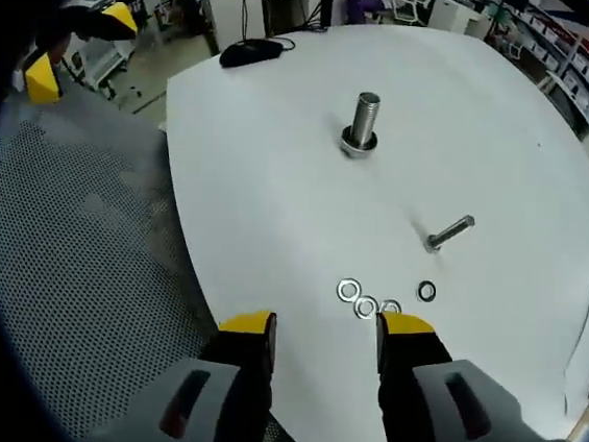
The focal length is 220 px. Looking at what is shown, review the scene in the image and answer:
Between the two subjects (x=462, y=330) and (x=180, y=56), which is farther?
(x=180, y=56)

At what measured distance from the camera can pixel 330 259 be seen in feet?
0.569

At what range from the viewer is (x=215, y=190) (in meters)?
0.207

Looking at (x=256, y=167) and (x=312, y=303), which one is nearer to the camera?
(x=312, y=303)

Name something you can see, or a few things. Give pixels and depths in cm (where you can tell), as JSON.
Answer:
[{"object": "thinner stud", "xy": [448, 232], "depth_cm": 13.7}, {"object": "black mouse", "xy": [252, 52], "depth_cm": 28.6}, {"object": "white table", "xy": [271, 198], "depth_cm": 19.8}, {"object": "thick threaded stud", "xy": [362, 123], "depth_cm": 17.2}, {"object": "grey mesh chair", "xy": [83, 281]}]

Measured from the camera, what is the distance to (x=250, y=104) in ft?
0.826

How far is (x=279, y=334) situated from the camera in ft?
0.509

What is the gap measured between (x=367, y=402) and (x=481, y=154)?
12.23 inches

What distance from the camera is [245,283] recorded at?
17.2 cm

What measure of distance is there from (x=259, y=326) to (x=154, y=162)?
0.261m

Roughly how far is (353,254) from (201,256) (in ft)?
0.433

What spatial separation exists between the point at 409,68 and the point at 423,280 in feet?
1.153

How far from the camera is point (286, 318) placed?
0.159 meters

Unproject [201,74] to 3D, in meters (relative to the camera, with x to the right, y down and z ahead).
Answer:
(-0.175, -0.260, 0.306)

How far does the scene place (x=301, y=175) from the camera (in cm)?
20.4

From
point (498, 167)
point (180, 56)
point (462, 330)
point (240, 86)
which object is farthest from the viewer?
point (180, 56)

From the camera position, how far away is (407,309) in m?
0.152

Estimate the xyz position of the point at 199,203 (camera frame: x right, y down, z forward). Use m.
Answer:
(-0.094, -0.017, 0.203)
